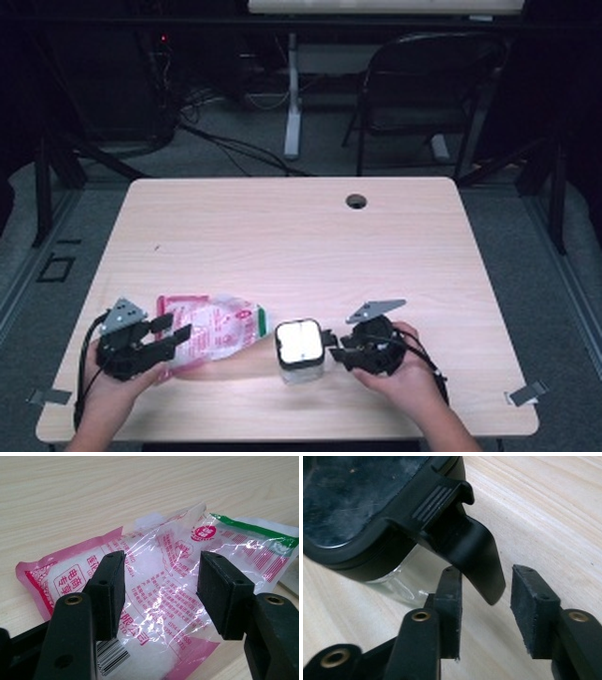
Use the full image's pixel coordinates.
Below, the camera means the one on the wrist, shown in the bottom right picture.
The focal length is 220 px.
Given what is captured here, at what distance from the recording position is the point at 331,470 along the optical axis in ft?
0.311

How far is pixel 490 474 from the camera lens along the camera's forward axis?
0.600ft

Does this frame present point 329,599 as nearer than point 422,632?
No

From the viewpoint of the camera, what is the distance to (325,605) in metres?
0.170

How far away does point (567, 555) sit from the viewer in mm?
142

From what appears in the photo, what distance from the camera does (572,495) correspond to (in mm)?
158

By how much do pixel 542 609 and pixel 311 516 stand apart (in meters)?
0.092

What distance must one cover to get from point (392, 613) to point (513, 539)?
102 millimetres

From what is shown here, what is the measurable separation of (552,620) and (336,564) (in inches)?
2.99

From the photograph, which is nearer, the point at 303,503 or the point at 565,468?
the point at 303,503

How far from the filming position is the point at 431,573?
15.9cm

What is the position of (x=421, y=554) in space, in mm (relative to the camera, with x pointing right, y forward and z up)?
(-23, 166, 10)

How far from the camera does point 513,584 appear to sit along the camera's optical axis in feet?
0.328

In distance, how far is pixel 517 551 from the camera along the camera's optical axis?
15.1 cm

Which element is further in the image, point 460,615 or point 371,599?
point 371,599

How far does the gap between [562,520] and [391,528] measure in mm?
128

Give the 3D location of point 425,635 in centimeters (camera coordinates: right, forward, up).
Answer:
(-0.7, 6.2, -1.9)
